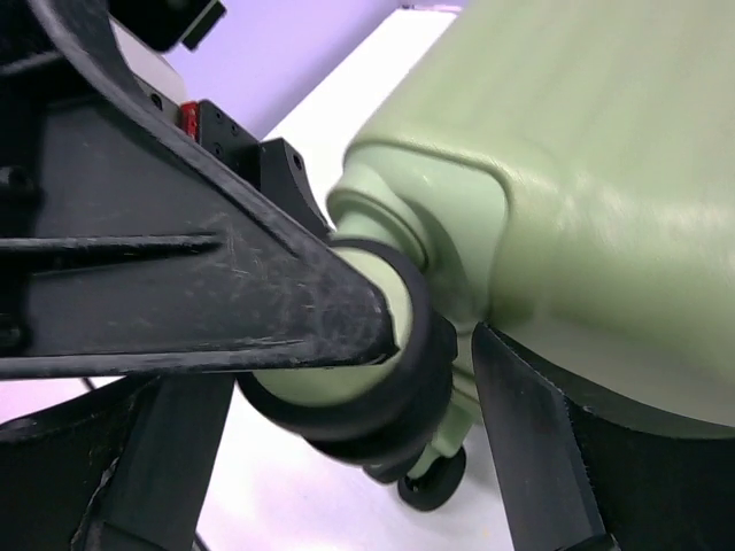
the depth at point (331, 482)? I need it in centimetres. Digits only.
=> 34.7
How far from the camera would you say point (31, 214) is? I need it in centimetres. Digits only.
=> 9.2
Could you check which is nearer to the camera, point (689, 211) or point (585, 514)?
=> point (585, 514)
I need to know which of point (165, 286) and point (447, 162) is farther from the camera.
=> point (447, 162)
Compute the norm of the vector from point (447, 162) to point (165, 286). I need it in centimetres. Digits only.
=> 8.8
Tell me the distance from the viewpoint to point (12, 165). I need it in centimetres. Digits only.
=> 9.0
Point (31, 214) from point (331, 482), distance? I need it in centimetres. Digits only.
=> 30.9
